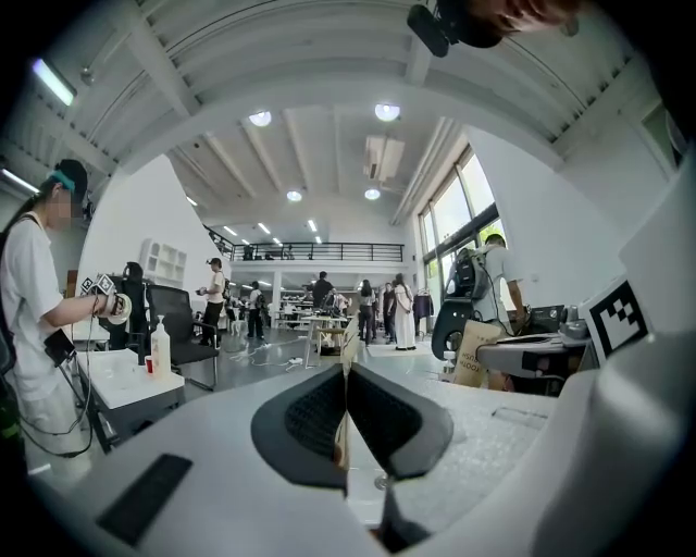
From the camera, how far is the point at (320, 248)?
Answer: 6.58 meters
For the log: distance between the point at (296, 235) and the point at (367, 168)?
Answer: 3.92 meters
What's the depth to the point at (346, 211)?
Answer: 6.62 meters
How much is the distance from the point at (313, 251) to the point at (268, 265)?
Answer: 1.93 meters
